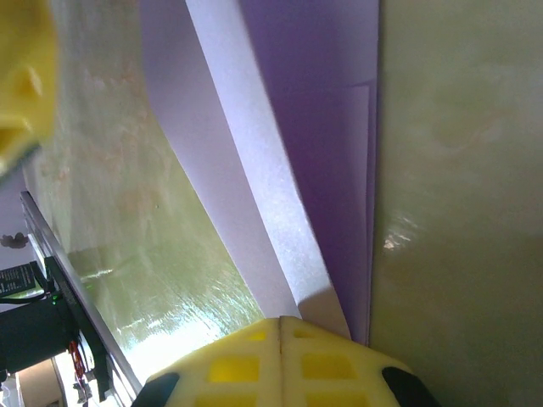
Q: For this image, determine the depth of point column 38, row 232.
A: 48.7 centimetres
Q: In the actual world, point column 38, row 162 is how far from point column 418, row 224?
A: 43.0 centimetres
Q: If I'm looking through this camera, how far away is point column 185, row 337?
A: 15.3 centimetres
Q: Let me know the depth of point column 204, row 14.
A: 9.0 centimetres
